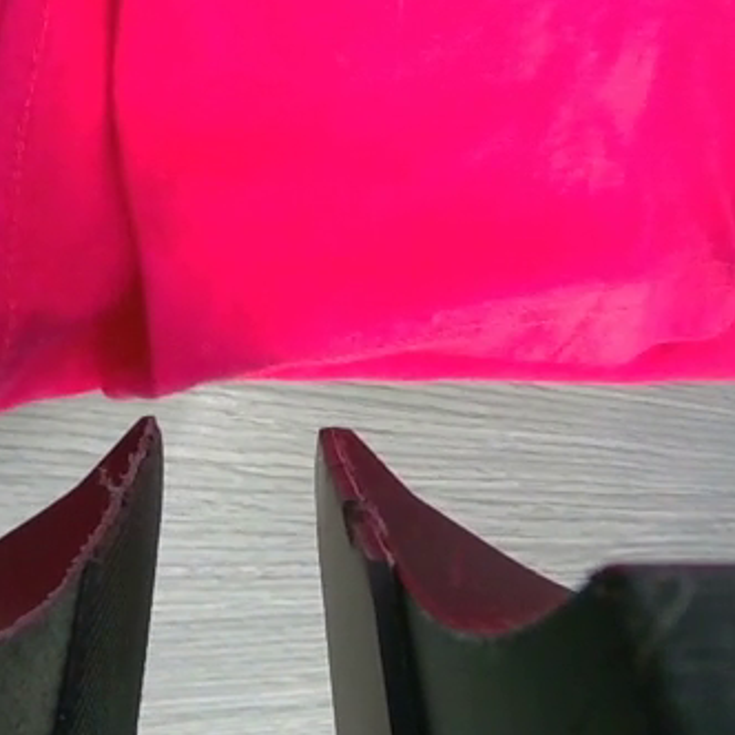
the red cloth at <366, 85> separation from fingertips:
2.9 in.
